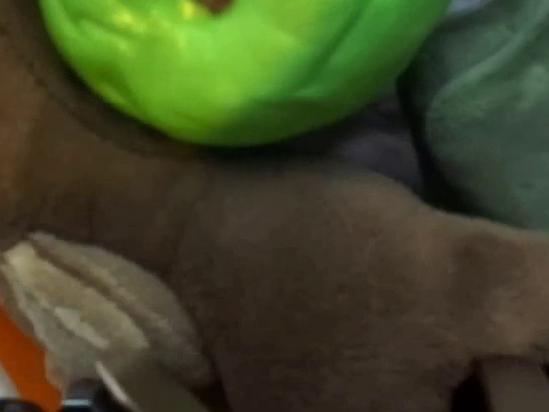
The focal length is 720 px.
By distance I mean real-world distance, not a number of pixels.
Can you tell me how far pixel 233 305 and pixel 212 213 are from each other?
0.053 feet

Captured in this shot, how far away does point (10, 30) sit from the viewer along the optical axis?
12.4cm

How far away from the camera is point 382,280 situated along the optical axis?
11.7cm

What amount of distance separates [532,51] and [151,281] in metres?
0.076

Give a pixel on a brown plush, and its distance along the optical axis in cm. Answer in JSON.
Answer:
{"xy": [291, 270], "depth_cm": 11.8}

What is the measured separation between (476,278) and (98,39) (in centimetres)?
7.1

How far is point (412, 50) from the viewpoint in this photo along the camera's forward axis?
12.6cm

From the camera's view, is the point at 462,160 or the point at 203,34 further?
the point at 462,160

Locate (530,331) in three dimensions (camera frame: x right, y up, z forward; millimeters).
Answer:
(38, -19, 116)

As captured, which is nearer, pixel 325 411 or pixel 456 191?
pixel 325 411

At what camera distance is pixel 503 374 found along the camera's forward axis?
0.382ft

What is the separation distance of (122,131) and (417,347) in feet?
0.201

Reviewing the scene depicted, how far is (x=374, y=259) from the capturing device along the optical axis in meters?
0.118

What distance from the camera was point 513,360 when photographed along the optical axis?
0.117 m

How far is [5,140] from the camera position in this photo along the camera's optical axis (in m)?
0.123

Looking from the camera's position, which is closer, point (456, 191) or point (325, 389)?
point (325, 389)

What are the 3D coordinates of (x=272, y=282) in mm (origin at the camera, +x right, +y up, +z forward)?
(0, -12, 119)

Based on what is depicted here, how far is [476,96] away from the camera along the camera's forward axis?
5.32 inches
